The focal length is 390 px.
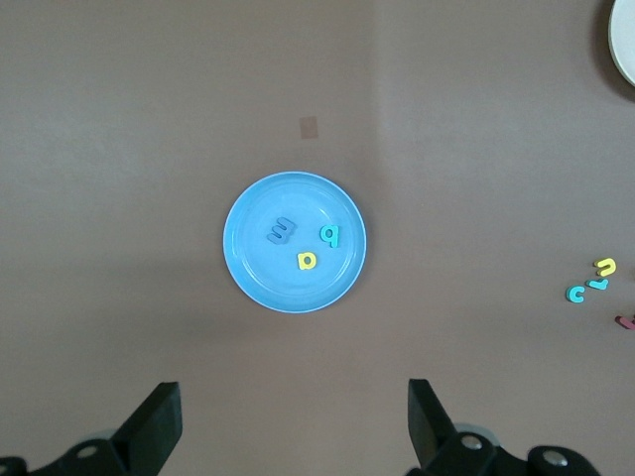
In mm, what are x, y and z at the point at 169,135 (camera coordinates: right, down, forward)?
(-213, -150, 538)

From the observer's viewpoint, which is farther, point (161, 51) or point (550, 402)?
point (550, 402)

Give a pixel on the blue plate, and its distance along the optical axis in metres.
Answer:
(268, 282), 0.555 metres

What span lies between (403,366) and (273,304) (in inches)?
8.55

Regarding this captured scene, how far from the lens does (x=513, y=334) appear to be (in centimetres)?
57.2

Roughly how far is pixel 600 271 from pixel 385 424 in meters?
0.392

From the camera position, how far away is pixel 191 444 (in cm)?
59.5

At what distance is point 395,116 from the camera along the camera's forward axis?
53.5 cm

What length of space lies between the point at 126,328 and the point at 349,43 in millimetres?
523

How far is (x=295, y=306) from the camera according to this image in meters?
0.551

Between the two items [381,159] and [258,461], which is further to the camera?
[258,461]

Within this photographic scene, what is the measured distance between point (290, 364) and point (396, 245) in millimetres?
238

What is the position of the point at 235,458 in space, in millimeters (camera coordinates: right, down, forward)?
(-133, 339, 598)

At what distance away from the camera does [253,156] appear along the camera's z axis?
541 millimetres

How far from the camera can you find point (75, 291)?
566mm

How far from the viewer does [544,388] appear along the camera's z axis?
0.582 m

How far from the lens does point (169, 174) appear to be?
545 mm

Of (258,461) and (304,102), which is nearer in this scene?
(304,102)
